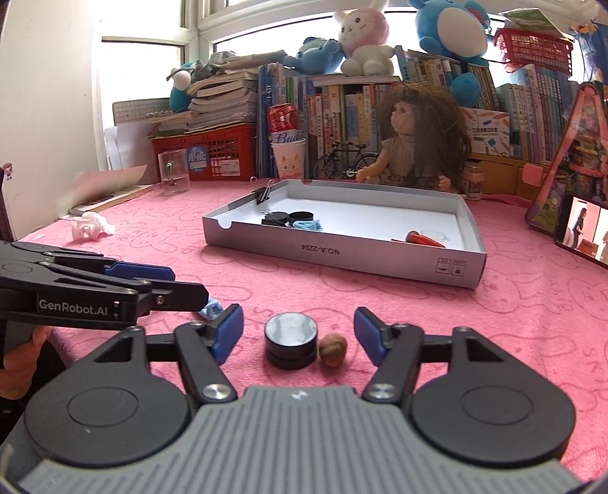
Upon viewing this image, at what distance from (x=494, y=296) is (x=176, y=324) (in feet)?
0.873

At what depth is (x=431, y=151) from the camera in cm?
43.9

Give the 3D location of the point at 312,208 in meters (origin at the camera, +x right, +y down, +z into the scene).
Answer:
(0.018, -0.052, 0.439)

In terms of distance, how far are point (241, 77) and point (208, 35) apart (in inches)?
19.21

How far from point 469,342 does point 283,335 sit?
108 mm

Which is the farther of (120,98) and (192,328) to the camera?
(120,98)

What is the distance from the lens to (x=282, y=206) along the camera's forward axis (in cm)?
45.5

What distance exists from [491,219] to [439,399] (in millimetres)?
437

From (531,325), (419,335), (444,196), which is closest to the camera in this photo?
(419,335)

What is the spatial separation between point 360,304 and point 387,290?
3.2cm

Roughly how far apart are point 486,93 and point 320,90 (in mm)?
395

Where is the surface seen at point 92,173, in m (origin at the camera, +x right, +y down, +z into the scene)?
(-0.498, -0.164, 0.531)

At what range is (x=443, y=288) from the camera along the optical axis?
224 millimetres

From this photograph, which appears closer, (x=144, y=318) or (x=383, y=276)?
(x=144, y=318)

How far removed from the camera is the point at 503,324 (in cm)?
17.0

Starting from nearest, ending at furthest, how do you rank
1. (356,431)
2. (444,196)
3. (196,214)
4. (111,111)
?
(356,431), (444,196), (196,214), (111,111)

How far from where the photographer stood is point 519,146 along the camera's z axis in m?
0.439

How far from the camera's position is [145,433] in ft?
0.126

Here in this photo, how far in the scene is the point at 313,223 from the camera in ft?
1.100

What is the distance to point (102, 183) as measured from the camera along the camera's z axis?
57.7cm

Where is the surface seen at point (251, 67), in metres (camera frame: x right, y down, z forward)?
(-0.129, -0.459, 0.637)

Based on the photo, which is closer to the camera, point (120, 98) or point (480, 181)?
point (480, 181)

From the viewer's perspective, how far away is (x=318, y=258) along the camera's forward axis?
269 mm
